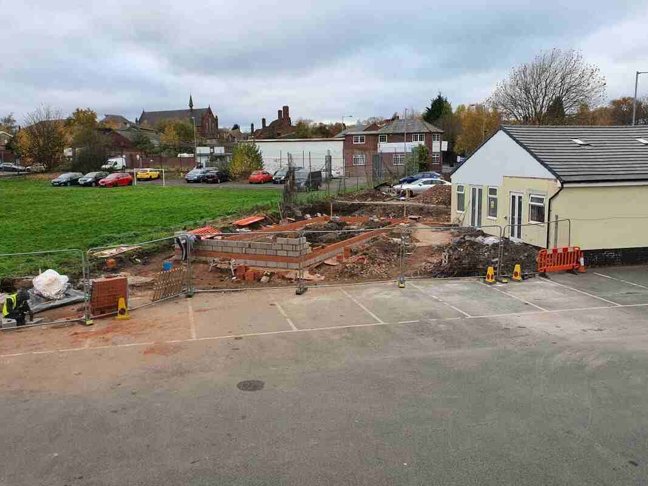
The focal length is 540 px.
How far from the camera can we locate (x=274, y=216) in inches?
1058

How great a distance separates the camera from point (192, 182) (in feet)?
175

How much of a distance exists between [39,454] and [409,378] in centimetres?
532

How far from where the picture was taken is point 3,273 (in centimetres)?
1529

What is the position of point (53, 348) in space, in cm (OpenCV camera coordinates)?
(-516, 201, 1008)

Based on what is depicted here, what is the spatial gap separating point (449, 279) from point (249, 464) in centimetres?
1115

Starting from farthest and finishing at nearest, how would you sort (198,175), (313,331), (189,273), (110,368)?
(198,175)
(189,273)
(313,331)
(110,368)

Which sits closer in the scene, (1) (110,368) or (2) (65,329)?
(1) (110,368)

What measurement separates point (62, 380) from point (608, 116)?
280 ft

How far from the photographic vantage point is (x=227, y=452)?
6.29 metres

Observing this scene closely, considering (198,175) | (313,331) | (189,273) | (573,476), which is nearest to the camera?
(573,476)

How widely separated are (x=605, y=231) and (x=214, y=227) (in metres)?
14.8

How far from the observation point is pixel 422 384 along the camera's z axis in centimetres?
839

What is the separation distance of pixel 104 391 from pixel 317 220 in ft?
58.1

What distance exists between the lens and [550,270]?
1693 cm

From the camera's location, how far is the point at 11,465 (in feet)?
19.6

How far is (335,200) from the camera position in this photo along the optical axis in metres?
34.0

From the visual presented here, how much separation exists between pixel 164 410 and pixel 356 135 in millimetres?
65604

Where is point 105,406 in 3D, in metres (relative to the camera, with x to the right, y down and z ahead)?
(-3.11, 2.32, 7.53)

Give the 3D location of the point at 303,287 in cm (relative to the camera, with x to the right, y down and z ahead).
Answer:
(-57, 120, 1462)

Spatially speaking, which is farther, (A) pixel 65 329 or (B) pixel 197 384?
(A) pixel 65 329

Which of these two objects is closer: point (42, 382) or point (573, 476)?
point (573, 476)

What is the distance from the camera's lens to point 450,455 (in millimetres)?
6245
